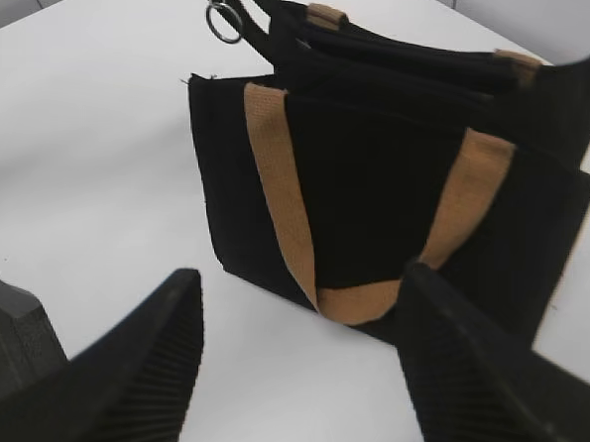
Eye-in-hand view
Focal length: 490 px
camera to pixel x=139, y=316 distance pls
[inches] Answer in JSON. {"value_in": 3.7}
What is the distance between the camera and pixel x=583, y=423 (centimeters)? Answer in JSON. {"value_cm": 6.1}
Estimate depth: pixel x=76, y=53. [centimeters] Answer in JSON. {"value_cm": 60.2}
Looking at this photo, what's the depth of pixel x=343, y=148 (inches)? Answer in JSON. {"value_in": 10.6}
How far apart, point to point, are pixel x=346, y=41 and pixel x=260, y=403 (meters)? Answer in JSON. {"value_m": 0.244}
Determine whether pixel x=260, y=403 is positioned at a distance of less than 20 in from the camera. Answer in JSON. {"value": true}
